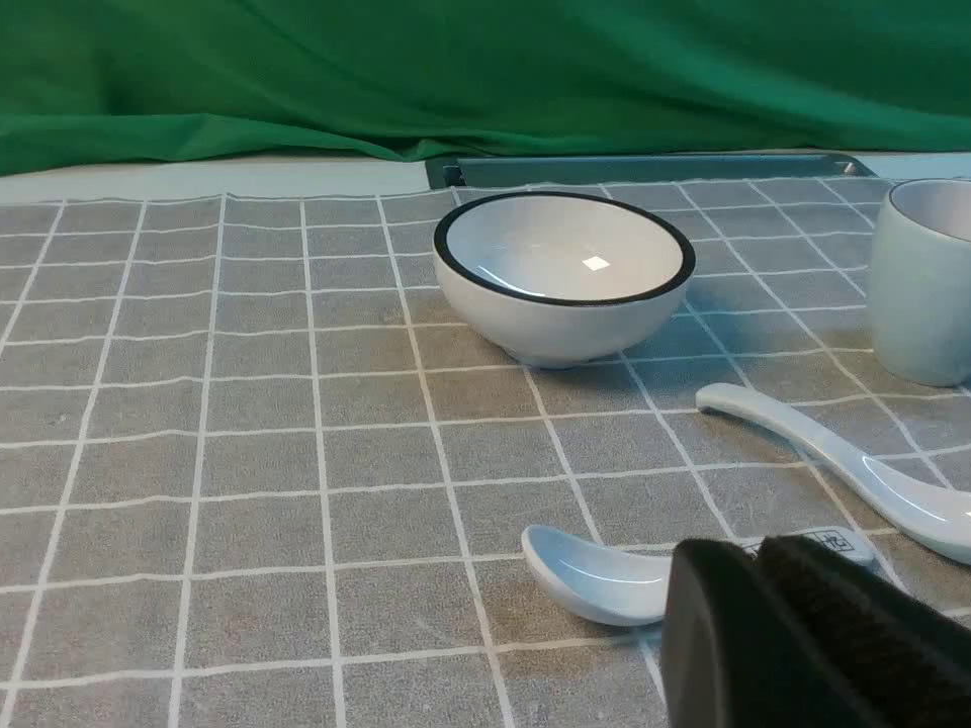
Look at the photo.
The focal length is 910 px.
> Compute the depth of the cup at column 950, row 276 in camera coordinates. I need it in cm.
About 37.3 cm.
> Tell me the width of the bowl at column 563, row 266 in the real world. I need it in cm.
I'd say 10.4 cm.
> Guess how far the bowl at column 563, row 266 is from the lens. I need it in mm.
Looks like 445 mm.
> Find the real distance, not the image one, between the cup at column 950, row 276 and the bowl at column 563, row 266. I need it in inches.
Best guess: 6.3 in.
